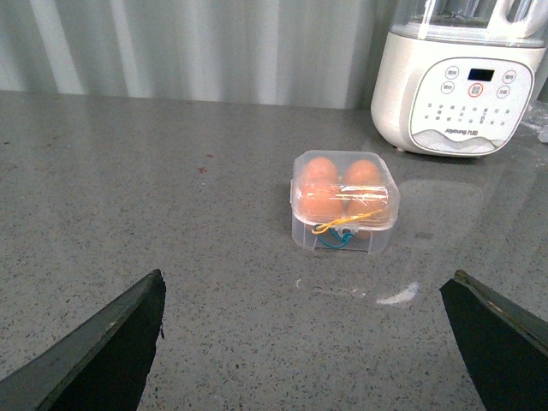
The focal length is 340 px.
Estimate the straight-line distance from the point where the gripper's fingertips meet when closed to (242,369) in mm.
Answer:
147

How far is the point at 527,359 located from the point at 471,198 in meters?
0.415

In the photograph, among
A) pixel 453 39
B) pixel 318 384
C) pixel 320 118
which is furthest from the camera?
pixel 320 118

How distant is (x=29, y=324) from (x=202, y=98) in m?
0.592

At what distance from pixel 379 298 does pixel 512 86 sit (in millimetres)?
363

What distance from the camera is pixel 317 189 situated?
0.313 metres

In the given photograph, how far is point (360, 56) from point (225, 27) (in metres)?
0.273

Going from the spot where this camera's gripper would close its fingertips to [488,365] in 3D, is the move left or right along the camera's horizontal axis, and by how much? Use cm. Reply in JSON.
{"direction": "right", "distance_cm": 4.4}

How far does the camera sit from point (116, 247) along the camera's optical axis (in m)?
0.316

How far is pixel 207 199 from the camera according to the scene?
15.55 inches

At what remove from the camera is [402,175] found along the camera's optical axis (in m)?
0.480

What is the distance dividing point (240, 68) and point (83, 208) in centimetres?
46.3

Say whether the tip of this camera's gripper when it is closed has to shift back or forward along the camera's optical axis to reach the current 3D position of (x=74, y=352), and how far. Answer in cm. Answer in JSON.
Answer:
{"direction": "back", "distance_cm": 3.5}

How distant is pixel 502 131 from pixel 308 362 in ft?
1.444

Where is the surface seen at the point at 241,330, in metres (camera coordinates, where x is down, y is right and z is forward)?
(0.086, -0.023, 0.247)

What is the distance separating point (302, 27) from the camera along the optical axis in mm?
658

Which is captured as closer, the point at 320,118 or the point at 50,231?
the point at 50,231

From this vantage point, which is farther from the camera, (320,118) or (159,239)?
(320,118)

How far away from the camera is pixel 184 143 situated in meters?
0.536

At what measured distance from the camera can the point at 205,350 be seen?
23.1 centimetres

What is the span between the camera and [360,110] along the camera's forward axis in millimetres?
739

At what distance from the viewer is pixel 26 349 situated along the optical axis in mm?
226

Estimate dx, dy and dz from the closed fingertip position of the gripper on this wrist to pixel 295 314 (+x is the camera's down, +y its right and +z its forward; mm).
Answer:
(58, 8, 159)

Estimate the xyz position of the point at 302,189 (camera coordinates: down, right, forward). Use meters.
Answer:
(-0.020, 0.027, 0.319)

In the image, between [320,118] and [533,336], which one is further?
[320,118]

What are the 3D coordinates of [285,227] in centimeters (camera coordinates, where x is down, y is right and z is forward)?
(1.7, 1.3, 35.6)

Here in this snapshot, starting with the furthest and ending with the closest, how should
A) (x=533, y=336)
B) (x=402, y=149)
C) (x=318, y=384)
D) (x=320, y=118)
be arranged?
1. (x=320, y=118)
2. (x=402, y=149)
3. (x=318, y=384)
4. (x=533, y=336)
